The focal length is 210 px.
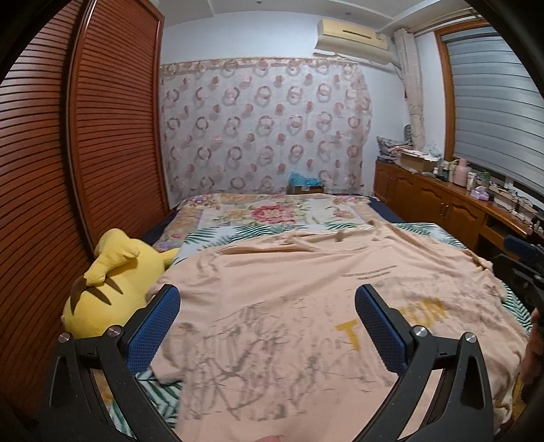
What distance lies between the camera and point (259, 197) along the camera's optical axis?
4.803ft

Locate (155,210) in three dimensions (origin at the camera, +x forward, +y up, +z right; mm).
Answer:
(1080, 103, -635)

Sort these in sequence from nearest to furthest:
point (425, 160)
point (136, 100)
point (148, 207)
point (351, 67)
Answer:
point (136, 100) → point (148, 207) → point (425, 160) → point (351, 67)

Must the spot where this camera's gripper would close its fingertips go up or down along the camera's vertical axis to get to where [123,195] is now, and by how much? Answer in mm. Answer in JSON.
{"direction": "up", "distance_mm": 181}

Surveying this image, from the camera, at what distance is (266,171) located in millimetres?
2057

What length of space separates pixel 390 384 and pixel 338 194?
214.5cm

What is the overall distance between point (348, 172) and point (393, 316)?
7.372 ft

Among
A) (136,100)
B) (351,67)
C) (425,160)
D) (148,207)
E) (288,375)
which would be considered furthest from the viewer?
(351,67)

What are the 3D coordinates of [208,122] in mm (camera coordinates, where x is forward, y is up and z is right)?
(1801, 1027, -571)

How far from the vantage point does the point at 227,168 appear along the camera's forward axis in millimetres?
2011

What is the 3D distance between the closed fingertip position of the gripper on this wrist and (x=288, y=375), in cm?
11.4

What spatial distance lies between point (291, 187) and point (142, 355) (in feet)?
6.746

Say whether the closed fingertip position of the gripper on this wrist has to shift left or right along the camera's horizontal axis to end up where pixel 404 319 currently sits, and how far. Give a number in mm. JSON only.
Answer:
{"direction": "right", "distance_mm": 58}

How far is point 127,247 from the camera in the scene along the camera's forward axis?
1.535ft

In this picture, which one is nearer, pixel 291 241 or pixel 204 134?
pixel 291 241

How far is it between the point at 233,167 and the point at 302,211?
1.050 meters

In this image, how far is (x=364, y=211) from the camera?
4.216 feet

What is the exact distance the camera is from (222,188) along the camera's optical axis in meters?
2.091

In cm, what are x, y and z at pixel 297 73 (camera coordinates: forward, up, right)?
(164.2, 151.9, 29.6)

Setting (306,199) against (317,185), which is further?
(317,185)

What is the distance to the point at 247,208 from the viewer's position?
4.302ft

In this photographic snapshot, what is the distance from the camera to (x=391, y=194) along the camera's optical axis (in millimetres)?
1856

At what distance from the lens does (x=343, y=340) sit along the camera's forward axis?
0.655ft

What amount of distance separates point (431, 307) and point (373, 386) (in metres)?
0.162

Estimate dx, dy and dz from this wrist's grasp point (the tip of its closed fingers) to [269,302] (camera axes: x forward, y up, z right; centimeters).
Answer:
(12.8, -5.9, 0.3)

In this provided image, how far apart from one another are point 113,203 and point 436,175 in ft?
7.300

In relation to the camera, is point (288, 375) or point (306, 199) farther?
point (306, 199)
